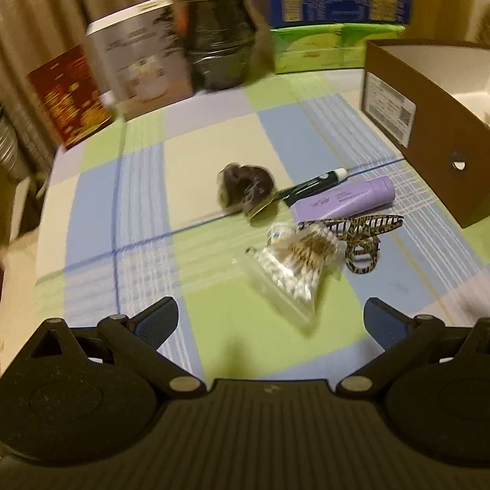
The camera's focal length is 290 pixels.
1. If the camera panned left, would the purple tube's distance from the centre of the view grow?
Yes
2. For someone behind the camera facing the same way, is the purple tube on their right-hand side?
Yes
